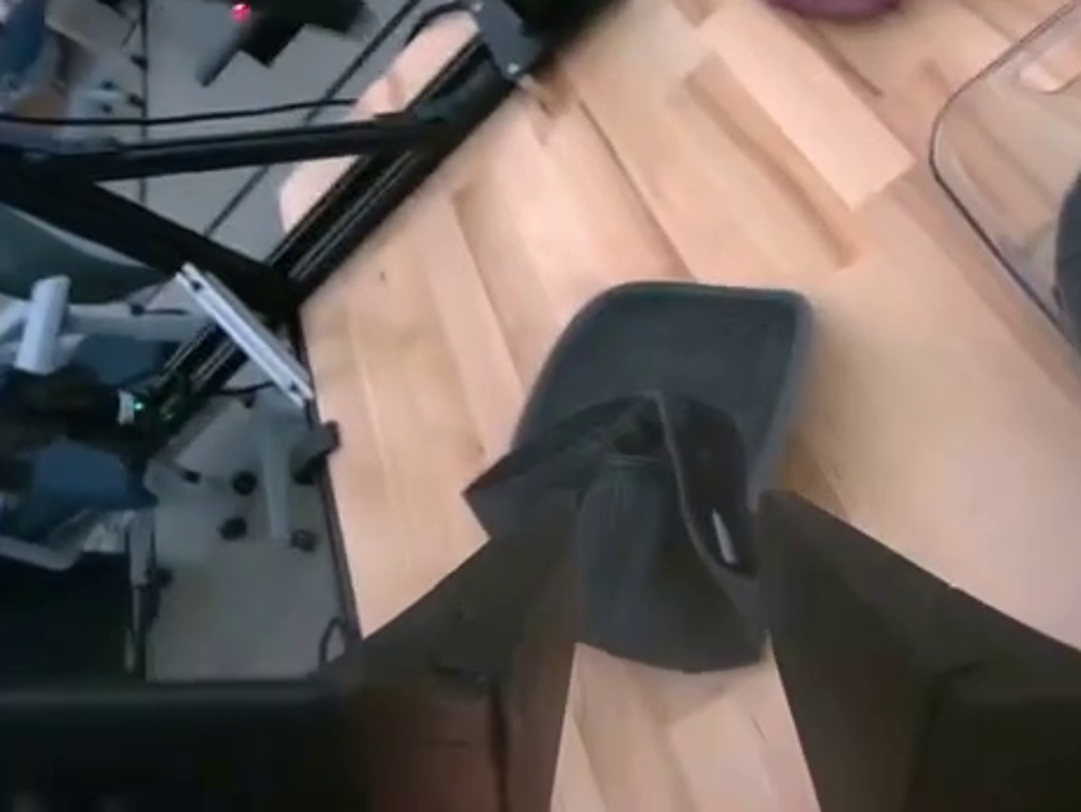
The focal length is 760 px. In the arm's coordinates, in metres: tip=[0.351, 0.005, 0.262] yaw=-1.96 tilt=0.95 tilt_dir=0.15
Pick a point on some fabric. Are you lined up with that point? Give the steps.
Fabric: pixel (641, 456)
Spot straight below the gripper: (1017, 658)
Offset right in the picture: about -0.153 m
Offset up in the picture: about 0.106 m
Picture right, in the arm's axes = (cos(yaw), sin(yaw)) = (cos(-1.96), sin(-1.96)) = (-0.379, -0.925)
Picture up, in the arm's axes = (-sin(yaw), cos(yaw)) = (0.925, -0.379)
Move = offset right * picture right + offset up * picture up = -0.153 * (-0.379, -0.925) + 0.106 * (0.925, -0.379) = (0.156, 0.101) m
Target = tip + move = (0.351, 0.005) + (0.156, 0.101) = (0.507, 0.106) m
Distance to move = sqrt(0.156^2 + 0.101^2) = 0.186 m
Lined up (within 0.02 m)? 0.186 >= 0.02, so no
